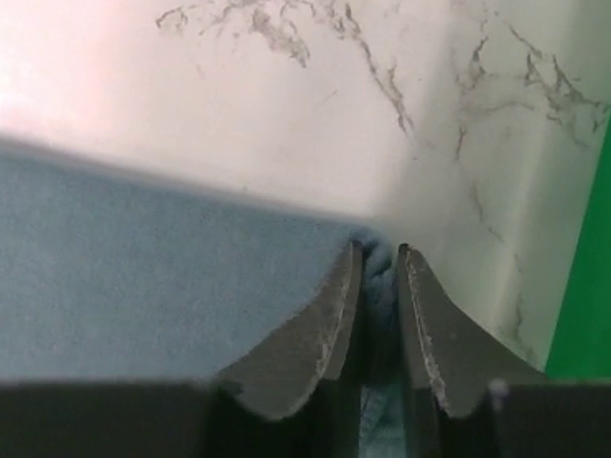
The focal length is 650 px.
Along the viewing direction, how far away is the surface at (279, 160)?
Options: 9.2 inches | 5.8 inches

5.8 inches

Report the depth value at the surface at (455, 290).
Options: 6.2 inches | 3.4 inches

6.2 inches

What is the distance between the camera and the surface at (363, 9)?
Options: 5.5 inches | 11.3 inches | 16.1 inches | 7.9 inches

5.5 inches

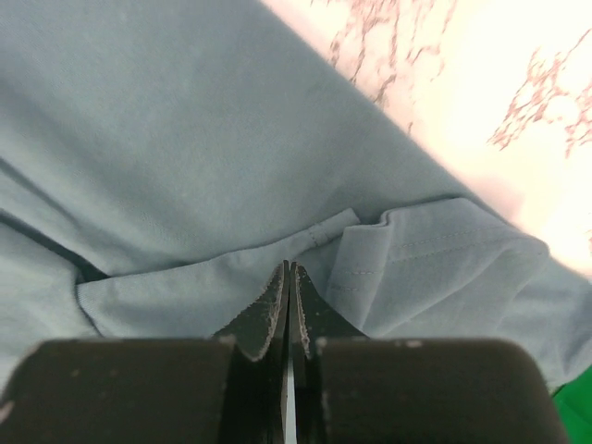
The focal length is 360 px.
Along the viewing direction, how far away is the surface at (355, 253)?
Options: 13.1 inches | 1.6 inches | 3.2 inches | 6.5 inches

6.5 inches

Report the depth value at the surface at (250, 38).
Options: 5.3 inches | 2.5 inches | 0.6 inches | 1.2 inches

5.3 inches

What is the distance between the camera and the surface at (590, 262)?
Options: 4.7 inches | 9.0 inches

9.0 inches

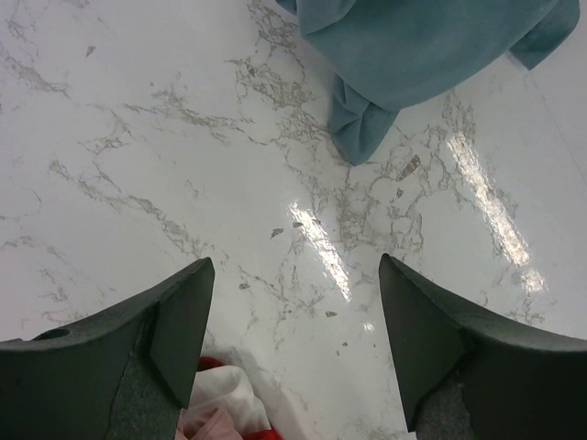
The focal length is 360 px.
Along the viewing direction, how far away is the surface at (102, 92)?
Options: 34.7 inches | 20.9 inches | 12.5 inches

12.5 inches

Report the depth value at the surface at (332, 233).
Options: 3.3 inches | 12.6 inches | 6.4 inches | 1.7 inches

12.6 inches

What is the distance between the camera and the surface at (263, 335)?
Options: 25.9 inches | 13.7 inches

13.7 inches

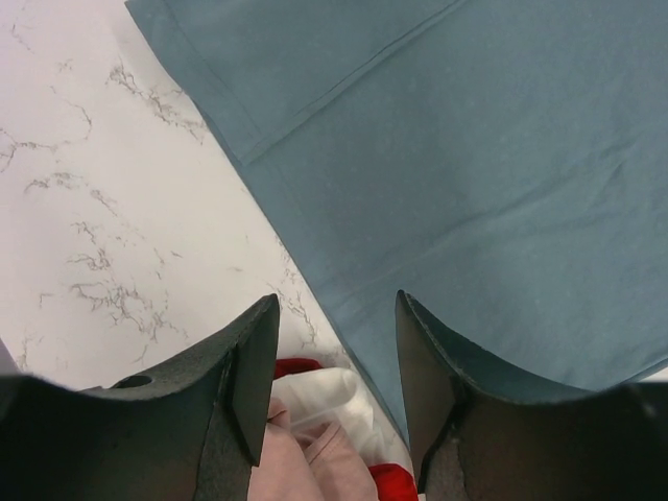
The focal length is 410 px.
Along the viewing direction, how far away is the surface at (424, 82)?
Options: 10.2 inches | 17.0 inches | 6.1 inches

10.2 inches

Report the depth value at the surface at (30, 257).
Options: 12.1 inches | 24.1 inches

12.1 inches

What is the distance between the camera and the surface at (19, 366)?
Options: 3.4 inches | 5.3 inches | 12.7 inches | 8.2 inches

12.7 inches

